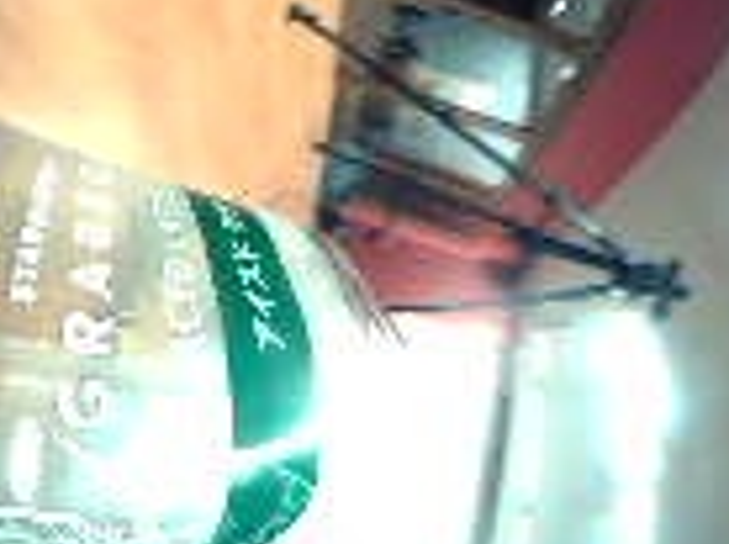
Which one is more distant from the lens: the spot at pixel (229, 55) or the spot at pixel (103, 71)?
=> the spot at pixel (229, 55)
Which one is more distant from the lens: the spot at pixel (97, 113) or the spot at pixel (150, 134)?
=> the spot at pixel (150, 134)
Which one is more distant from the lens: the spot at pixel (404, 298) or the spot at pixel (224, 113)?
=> the spot at pixel (404, 298)
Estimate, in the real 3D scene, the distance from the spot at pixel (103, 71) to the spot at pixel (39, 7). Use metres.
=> 0.090 metres
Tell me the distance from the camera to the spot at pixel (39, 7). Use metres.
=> 0.177 metres
